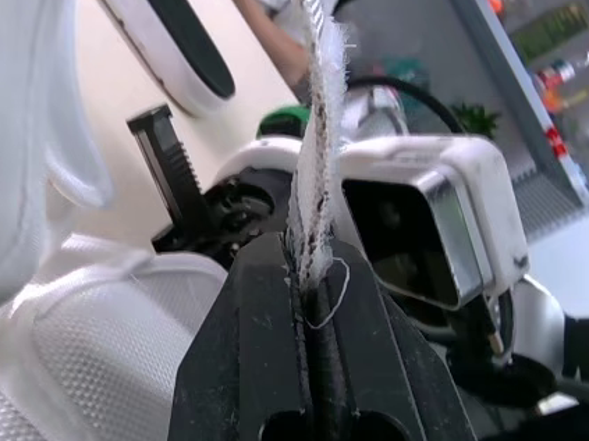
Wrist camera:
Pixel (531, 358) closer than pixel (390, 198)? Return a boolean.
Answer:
False
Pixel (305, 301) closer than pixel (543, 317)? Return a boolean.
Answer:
True
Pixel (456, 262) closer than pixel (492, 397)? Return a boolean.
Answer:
True
